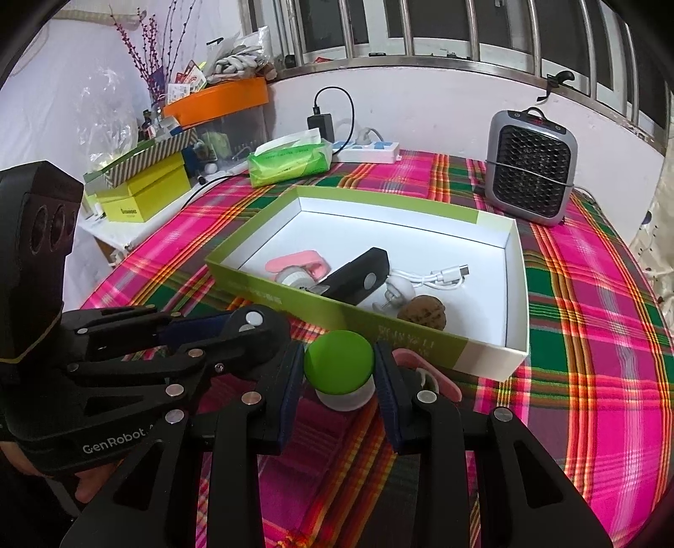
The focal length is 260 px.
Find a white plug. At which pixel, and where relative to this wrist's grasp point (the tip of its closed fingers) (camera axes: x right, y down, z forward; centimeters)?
(398, 289), offset (4.1, -3.2, 3.9)

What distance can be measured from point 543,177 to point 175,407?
36.7cm

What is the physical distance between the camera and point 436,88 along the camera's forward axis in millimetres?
392

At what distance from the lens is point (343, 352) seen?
116 millimetres

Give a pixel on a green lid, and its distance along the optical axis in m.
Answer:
[339, 358], 0.114 m

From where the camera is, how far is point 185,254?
28.1 centimetres

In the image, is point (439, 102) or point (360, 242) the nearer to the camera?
point (360, 242)

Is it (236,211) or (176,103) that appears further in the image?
(176,103)

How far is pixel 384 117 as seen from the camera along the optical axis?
0.490 meters

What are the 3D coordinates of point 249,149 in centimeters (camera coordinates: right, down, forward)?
(-22.2, -34.7, 58.3)

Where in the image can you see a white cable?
(438,276)

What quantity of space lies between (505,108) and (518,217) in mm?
294

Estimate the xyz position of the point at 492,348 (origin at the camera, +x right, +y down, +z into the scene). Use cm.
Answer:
(8.2, 3.4, 11.4)

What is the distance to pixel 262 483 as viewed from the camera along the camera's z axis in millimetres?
105

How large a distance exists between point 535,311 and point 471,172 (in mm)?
321

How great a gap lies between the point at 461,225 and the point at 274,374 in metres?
0.216

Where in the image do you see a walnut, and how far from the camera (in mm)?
[423, 312], 148 mm

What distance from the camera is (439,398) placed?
0.247ft

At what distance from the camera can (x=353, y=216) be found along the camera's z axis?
0.915 ft

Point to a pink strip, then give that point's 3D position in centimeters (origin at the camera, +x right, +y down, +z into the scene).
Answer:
(436, 374), at (5.5, 5.0, 12.8)

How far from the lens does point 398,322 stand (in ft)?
0.443

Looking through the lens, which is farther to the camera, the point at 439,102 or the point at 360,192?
the point at 439,102
